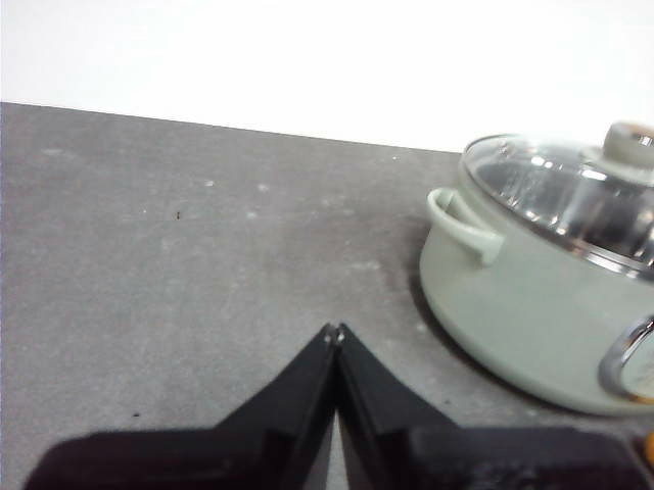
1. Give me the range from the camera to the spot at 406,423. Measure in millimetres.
78 mm or so.
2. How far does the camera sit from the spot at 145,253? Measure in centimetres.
Estimated at 42.9 cm.
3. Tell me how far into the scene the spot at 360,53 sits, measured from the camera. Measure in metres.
That's 0.710 m.
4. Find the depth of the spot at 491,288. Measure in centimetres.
It's 34.0 cm away.
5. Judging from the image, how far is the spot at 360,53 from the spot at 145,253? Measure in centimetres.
My estimate is 46.4 cm.
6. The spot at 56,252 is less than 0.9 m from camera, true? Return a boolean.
True
